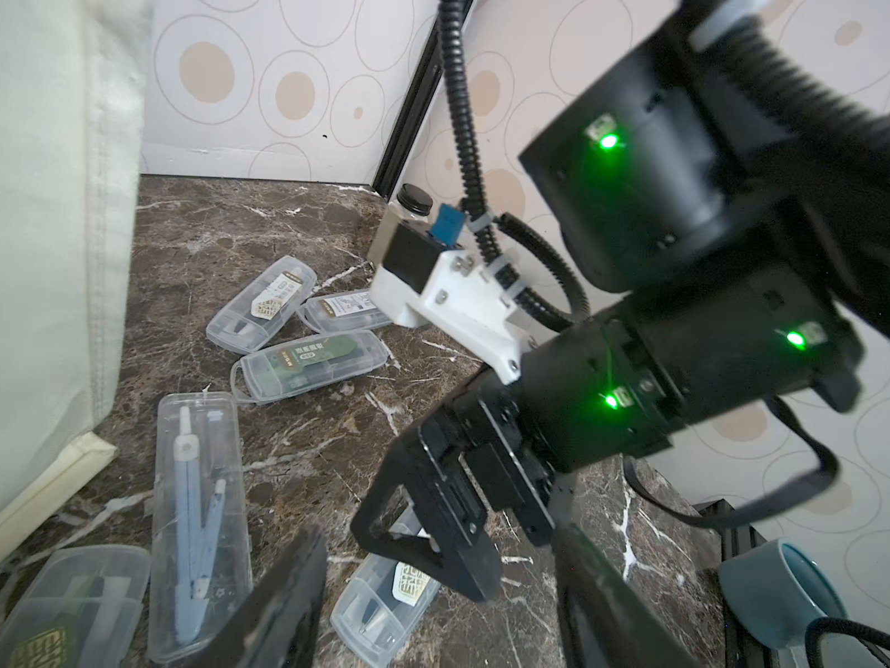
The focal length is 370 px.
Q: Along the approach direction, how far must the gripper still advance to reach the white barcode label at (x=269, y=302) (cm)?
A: About 24.9 cm
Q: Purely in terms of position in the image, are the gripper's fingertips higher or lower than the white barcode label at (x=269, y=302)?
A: Lower
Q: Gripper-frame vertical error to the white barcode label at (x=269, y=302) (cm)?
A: Down by 4.1 cm
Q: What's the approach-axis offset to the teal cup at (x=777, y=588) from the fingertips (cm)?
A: About 15.0 cm
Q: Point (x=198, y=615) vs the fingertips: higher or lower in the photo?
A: Lower
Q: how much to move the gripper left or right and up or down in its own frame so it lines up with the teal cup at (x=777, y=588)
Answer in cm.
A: Right by 32.2 cm; down by 27.2 cm
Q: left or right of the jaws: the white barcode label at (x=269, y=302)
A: Left
